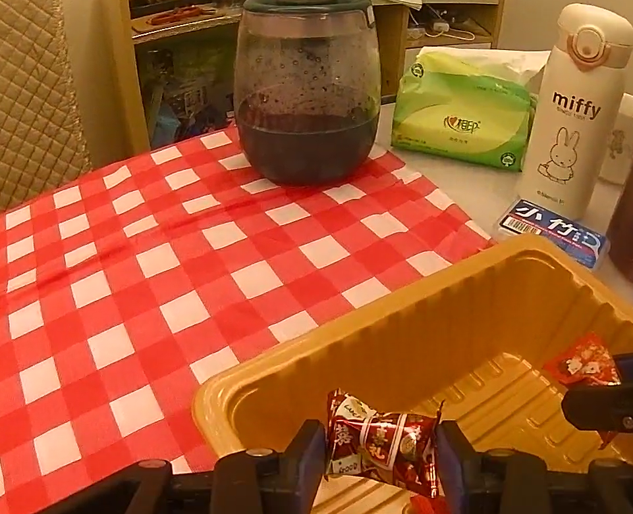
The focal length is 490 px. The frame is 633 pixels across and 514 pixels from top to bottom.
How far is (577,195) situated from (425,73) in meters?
0.19

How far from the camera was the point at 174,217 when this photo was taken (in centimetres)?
39.6

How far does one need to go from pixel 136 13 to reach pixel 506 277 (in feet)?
2.98

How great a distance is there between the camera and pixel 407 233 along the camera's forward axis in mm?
370

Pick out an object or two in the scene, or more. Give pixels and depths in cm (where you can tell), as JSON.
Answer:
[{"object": "small blue box", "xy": [554, 231]}, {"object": "white miffy bottle", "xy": [577, 106], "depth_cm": 32.4}, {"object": "dark glass jar", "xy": [307, 93]}, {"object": "yellow plastic tray", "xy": [396, 317], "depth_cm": 22.4}, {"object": "green tissue pack", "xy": [465, 113], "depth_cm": 44.6}, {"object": "red twist-wrapped candy", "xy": [379, 445], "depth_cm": 14.2}]

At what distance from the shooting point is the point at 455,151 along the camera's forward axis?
459mm

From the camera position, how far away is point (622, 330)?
219 mm

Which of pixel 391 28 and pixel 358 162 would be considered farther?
pixel 391 28

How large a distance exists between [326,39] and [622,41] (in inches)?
8.77

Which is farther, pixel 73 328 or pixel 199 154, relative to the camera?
pixel 199 154

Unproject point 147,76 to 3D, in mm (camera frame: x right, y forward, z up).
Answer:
(-406, 1061, 429)

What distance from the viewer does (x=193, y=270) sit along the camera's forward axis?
34.4 centimetres

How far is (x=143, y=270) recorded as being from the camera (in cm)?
34.4

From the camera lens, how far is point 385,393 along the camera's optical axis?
238 mm

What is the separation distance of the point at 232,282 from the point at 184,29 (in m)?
0.65

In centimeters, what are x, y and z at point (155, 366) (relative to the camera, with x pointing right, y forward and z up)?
(-9.9, 28.2, -6.4)

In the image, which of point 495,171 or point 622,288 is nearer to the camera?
point 622,288

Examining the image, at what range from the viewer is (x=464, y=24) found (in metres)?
1.13
